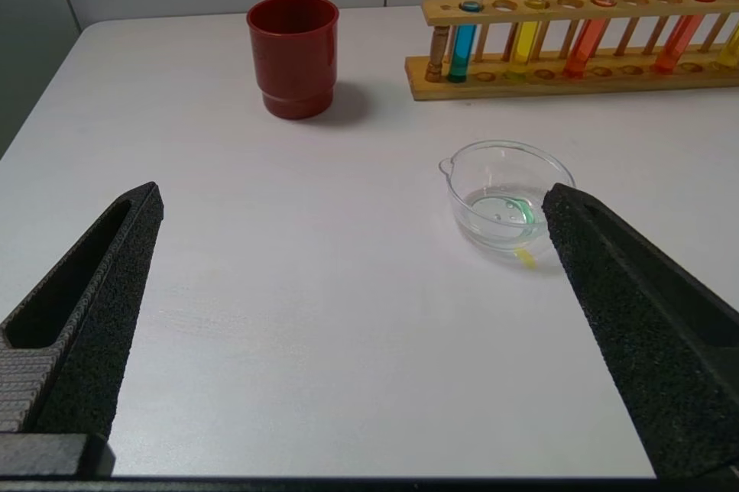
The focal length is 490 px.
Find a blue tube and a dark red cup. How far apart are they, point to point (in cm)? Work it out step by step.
Blue tube: pixel (465, 30), depth ≈ 44.4 cm
Dark red cup: pixel (292, 21), depth ≈ 47.4 cm
Difference in the image plane ≈ 15.9 cm
Depth difference = 47.4 - 44.4 = 3.0 cm
Distance = sqrt(difference in the image plane^2 + depth difference^2) = sqrt(15.9^2 + 3.0^2) = 16.2 cm
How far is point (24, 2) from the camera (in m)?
0.635
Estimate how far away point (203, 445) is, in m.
0.273
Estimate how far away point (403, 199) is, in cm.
39.5
